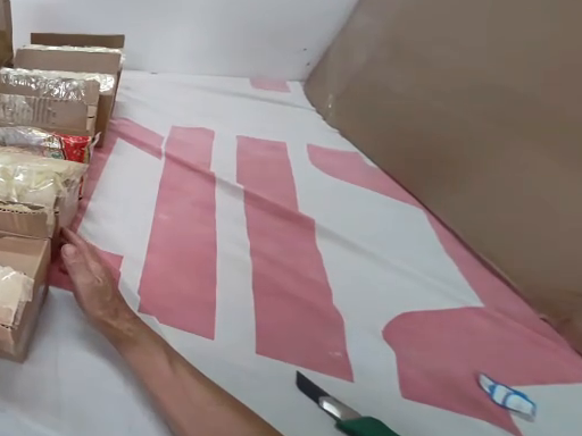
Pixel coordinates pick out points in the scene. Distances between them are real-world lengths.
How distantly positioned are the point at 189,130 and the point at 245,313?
47.8 cm

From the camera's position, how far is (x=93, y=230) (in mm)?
480

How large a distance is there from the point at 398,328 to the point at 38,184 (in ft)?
1.45

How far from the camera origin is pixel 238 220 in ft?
2.01

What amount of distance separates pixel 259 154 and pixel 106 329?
53.7 centimetres

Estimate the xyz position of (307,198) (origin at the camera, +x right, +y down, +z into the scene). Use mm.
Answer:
(28, -40, 702)

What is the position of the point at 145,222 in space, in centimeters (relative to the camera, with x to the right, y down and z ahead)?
(-17.2, 1.6, 53.8)

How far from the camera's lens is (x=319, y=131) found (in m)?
0.91

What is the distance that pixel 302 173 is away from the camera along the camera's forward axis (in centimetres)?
75.4

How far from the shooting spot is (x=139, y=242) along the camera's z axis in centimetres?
50.3

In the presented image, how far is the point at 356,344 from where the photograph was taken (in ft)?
1.72

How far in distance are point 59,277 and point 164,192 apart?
10.55 inches

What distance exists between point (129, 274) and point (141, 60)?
2.769 ft

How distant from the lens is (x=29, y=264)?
0.866ft

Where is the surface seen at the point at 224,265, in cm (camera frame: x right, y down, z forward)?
(-6.8, 8.5, 53.4)

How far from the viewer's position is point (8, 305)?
0.22 metres

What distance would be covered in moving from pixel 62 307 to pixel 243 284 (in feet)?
0.75

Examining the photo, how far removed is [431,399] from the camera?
1.678 ft
